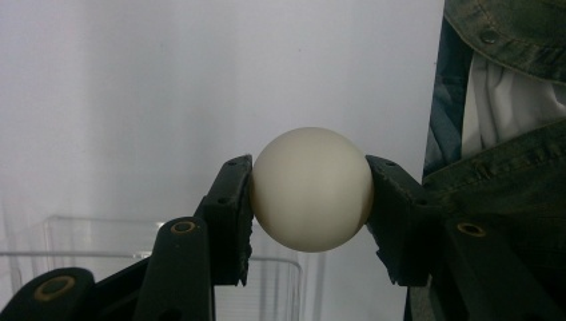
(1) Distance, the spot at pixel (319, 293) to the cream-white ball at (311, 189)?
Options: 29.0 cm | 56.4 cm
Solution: 29.0 cm
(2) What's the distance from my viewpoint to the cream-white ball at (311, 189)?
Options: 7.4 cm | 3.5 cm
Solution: 7.4 cm
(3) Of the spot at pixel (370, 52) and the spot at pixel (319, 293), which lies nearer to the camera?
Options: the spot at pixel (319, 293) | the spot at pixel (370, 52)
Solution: the spot at pixel (370, 52)
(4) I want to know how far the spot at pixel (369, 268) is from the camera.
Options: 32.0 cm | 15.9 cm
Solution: 32.0 cm
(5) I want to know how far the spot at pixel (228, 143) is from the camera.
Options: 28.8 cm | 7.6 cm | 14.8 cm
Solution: 28.8 cm
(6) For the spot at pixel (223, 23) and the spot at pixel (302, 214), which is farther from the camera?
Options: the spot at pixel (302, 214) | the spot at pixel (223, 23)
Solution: the spot at pixel (223, 23)
